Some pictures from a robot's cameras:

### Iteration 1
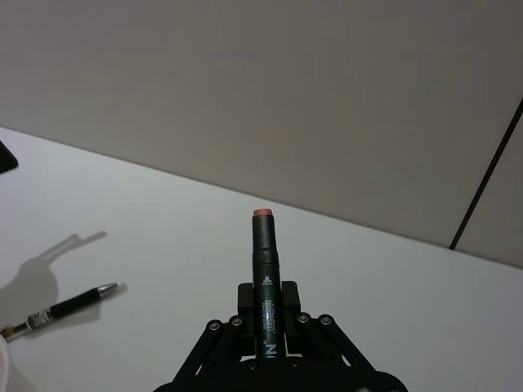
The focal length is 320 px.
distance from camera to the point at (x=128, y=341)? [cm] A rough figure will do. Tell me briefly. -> Estimated at 28 centimeters.

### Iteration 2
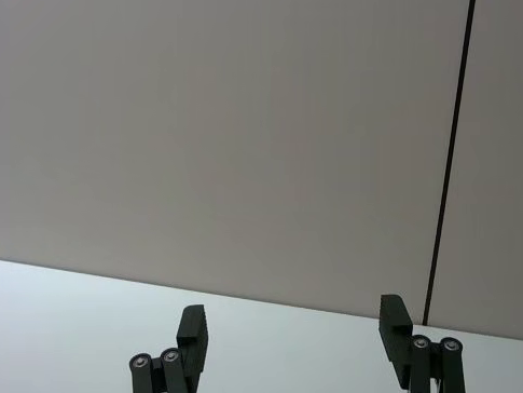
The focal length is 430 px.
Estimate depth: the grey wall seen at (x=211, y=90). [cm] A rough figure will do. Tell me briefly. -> 39 centimeters from the camera.
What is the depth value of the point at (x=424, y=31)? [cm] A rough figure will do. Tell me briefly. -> Roughly 31 centimeters.
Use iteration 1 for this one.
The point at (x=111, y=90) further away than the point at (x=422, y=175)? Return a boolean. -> true
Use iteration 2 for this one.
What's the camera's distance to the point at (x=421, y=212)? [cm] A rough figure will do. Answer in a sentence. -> The depth is 37 centimeters.
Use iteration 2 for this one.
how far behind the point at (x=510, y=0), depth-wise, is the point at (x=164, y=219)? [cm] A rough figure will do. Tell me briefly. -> About 16 centimeters further away.
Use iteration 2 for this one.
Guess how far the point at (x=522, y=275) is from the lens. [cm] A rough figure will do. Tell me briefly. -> Close to 36 centimeters.
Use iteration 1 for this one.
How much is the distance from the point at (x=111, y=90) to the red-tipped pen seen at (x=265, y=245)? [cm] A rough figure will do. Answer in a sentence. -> It comes to 34 centimeters.
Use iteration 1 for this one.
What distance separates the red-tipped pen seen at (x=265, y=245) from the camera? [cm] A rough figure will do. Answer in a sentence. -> I'd estimate 17 centimeters.
